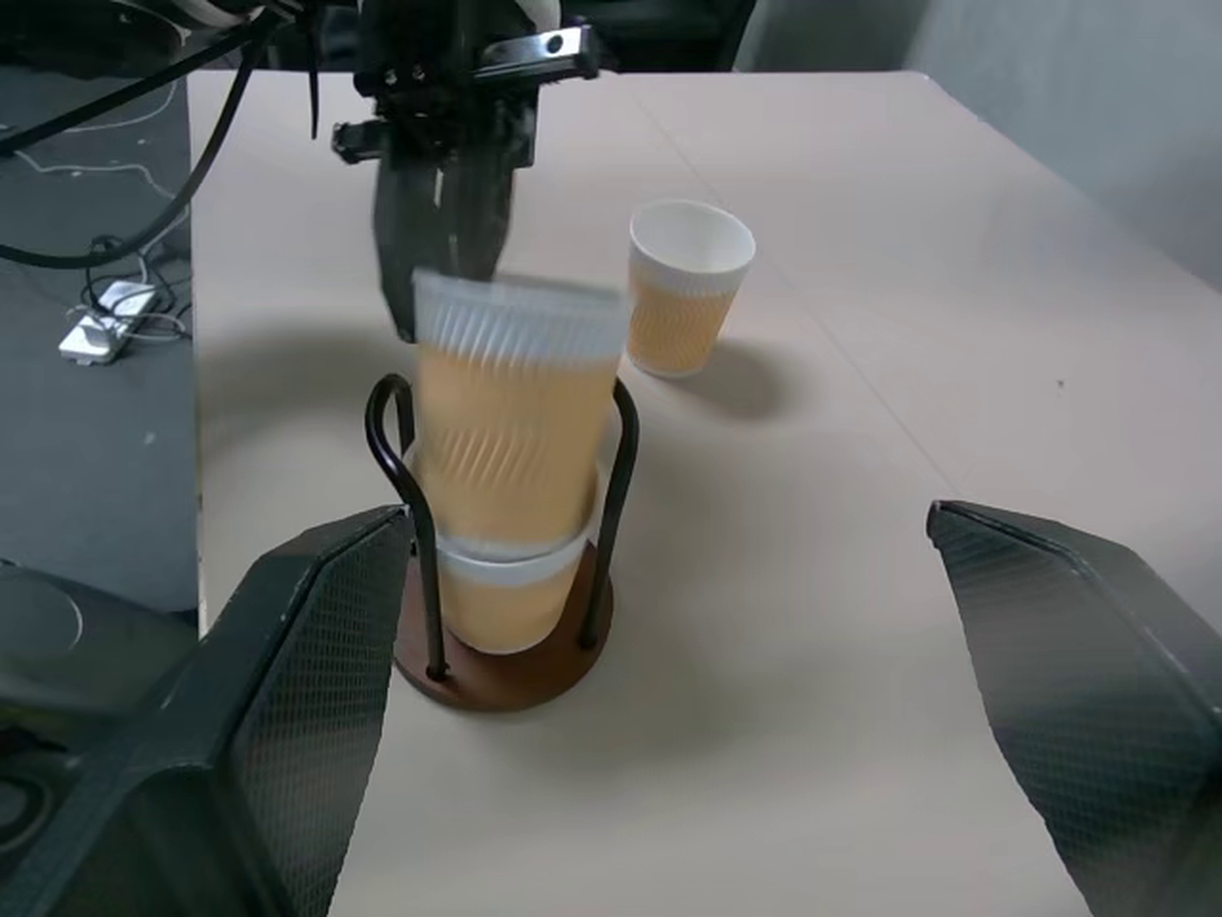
| the cup at (669, 276) span across (centimeters) | 5.8 |
| the cup at (669, 276) measured length (centimeters) | 10.0 |
| line length the cup at (669, 276) to the holder at (464, 679) (centimeters) | 23.1 |
